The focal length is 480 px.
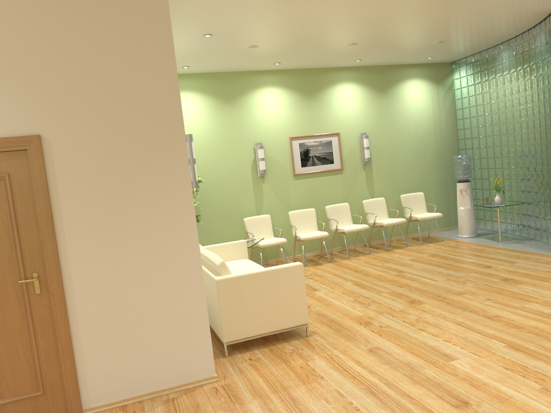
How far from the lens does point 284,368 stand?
13.3 ft

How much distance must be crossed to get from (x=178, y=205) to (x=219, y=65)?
428cm

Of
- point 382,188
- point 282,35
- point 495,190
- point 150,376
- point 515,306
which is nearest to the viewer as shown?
point 150,376

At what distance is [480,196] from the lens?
30.5 ft

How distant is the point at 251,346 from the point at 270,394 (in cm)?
104

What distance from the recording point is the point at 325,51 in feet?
24.1

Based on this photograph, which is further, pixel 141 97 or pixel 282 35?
pixel 282 35

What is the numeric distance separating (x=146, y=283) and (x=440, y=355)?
2479 mm

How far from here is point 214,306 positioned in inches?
181

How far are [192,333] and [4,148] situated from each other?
1964mm

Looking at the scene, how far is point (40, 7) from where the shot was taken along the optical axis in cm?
339

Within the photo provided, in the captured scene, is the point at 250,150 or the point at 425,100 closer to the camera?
the point at 250,150

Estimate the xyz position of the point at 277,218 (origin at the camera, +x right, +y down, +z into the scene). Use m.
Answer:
(0.03, 0.21, 8.44)

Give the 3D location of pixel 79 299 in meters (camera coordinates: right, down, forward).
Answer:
(-1.47, 0.70, 3.57)

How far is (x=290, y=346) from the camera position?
4.52 metres

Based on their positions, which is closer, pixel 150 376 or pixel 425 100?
pixel 150 376

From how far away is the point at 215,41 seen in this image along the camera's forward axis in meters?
6.06

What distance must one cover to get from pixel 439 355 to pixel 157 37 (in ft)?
11.2

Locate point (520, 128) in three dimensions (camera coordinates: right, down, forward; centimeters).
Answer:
(408, -130, 796)

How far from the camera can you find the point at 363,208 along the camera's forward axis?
355 inches

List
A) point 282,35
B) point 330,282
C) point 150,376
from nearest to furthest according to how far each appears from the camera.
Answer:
point 150,376
point 282,35
point 330,282

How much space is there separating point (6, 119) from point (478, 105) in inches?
320

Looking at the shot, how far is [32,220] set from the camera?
3.44 metres
